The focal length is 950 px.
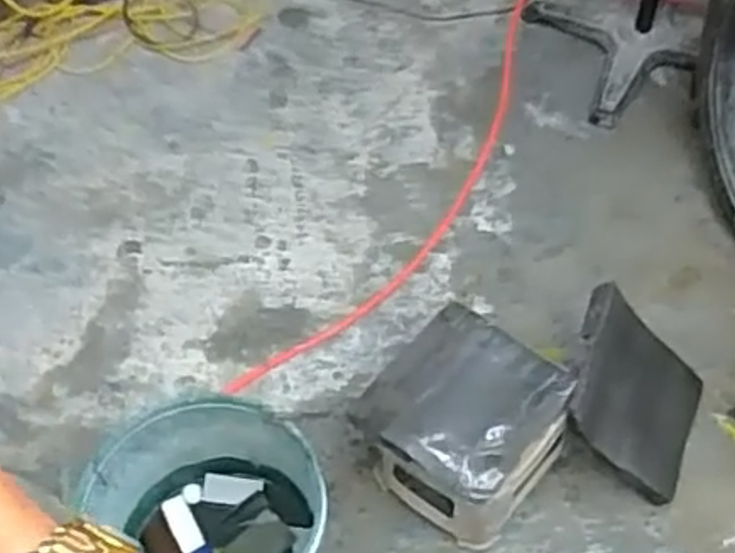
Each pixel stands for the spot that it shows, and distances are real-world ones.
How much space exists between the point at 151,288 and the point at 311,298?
11.41 inches

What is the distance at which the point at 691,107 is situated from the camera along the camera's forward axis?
1.856 m

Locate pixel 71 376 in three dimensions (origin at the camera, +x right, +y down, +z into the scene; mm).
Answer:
(-502, 171, 1627)

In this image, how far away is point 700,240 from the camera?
1.726 m

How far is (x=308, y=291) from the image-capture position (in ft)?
5.635

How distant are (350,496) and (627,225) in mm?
741

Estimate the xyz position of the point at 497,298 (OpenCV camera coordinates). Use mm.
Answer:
(233, 40, 1687)

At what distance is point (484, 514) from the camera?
53.62 inches

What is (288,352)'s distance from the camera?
161.8 centimetres

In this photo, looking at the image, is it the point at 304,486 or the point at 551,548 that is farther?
the point at 551,548

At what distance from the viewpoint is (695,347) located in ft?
5.233

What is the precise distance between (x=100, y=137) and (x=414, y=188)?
2.106 feet

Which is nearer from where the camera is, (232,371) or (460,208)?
(232,371)

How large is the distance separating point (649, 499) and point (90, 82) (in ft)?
4.621

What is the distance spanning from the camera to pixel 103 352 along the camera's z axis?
164.5 centimetres

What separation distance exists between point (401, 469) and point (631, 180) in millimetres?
797

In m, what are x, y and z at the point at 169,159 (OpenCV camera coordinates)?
(-0.387, -0.227, 1.894)

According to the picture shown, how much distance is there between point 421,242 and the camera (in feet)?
5.733

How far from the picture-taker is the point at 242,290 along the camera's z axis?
1716 millimetres

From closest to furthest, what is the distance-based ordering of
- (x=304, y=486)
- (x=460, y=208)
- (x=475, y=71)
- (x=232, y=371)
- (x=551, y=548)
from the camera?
(x=304, y=486)
(x=551, y=548)
(x=232, y=371)
(x=460, y=208)
(x=475, y=71)

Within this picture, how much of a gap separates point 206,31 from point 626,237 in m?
0.993

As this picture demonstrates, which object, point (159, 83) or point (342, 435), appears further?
point (159, 83)

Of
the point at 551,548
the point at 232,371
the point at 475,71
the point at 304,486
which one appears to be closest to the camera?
the point at 304,486
